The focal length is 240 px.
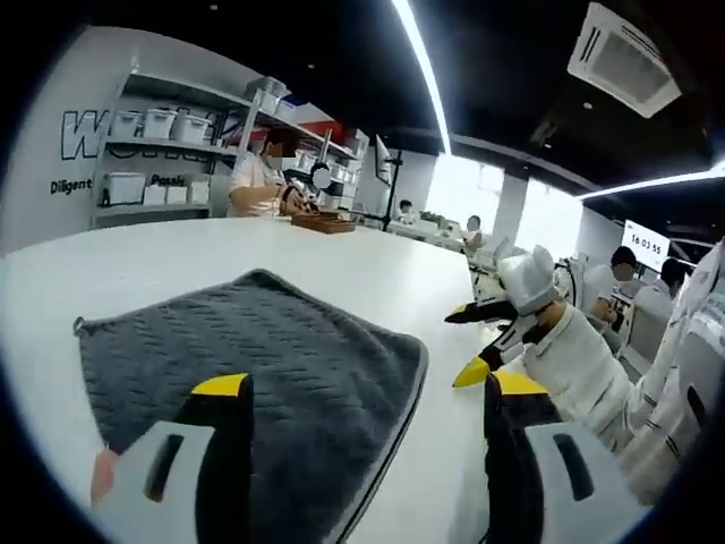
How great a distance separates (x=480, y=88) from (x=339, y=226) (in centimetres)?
338.9

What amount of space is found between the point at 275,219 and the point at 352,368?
4.207ft

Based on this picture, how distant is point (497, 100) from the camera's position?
264.7 centimetres

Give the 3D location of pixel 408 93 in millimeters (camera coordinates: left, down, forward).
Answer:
(-700, -3041, 3200)

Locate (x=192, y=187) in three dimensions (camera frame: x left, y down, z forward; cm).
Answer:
(199.4, -97.2, 207.4)

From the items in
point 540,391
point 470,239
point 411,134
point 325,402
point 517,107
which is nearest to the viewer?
point 540,391

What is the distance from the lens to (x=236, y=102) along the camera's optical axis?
1.911 metres

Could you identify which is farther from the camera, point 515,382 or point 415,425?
point 415,425

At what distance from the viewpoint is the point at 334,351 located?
0.281m

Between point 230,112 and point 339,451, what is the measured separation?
361.9 cm

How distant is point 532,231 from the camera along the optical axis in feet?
15.545

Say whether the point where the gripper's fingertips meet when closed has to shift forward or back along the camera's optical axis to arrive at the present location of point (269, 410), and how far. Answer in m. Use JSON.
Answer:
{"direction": "forward", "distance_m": 0.047}

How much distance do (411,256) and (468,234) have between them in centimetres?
347.6

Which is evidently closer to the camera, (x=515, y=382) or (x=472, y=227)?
(x=515, y=382)

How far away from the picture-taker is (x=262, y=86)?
223.5 centimetres

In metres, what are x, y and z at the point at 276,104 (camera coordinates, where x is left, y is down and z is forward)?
(1.235, -2.304, 2.532)

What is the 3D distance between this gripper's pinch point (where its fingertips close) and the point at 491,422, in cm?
7.3

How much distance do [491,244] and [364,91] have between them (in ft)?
14.158

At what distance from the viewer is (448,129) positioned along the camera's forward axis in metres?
4.198

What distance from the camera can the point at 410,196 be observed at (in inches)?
219.54

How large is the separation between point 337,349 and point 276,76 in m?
4.340

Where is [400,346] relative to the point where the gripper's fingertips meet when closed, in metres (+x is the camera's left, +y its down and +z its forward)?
(-0.047, 0.047, 0.184)

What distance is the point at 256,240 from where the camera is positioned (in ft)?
2.464

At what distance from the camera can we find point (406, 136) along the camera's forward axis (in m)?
5.001

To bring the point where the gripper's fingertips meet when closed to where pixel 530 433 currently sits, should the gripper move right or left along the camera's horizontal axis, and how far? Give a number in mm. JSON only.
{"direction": "right", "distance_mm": 60}

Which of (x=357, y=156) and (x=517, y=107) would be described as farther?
(x=357, y=156)

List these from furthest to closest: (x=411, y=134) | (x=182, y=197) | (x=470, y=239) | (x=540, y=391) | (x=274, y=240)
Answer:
(x=411, y=134)
(x=470, y=239)
(x=182, y=197)
(x=274, y=240)
(x=540, y=391)
